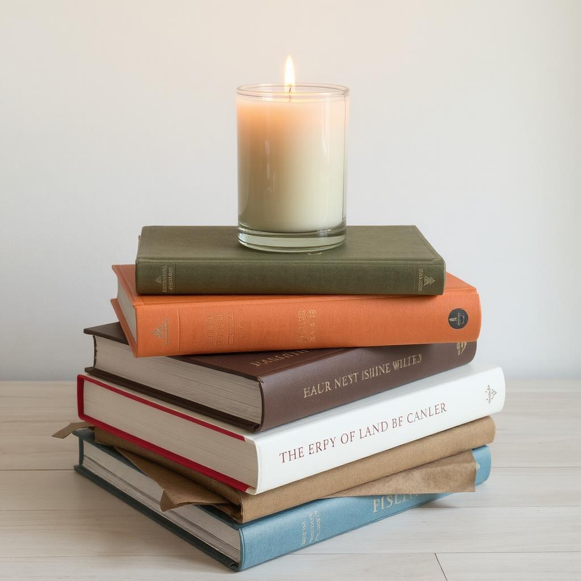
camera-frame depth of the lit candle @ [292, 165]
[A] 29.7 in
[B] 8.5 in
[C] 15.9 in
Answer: [A]
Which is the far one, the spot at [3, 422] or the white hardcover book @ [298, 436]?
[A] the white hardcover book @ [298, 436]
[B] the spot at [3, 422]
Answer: [B]
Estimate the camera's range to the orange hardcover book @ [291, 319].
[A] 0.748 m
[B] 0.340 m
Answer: [A]
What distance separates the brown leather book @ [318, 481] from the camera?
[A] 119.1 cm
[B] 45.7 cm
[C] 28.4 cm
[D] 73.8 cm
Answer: [D]
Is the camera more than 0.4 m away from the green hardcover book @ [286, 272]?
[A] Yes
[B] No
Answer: [A]
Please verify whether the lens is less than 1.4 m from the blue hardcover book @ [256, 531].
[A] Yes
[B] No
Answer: [A]
